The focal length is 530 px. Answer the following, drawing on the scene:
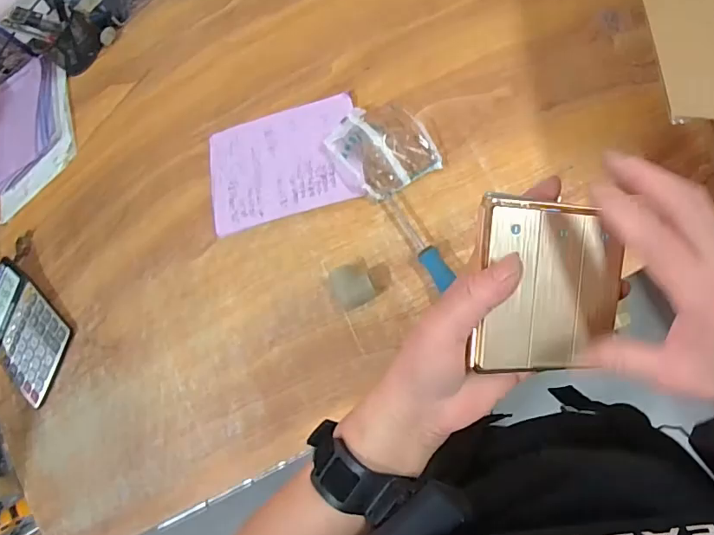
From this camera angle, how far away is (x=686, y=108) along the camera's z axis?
1.253 ft

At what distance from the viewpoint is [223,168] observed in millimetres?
634

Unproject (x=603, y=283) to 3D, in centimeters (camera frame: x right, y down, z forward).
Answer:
(12.9, 0.8, 25.9)

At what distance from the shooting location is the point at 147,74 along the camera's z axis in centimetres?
70.2

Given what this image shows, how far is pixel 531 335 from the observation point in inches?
10.13

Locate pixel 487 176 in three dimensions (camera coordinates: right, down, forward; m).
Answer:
(0.138, -0.099, 0.557)

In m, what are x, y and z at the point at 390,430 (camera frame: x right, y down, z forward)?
(0.016, 0.090, 0.287)

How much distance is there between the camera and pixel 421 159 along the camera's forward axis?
1.860ft

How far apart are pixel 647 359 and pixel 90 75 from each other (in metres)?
0.842

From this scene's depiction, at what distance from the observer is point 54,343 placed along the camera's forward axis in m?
0.649

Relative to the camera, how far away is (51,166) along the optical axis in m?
0.709

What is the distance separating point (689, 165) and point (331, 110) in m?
0.420

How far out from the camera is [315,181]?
604 millimetres

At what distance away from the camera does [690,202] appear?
0.705 feet
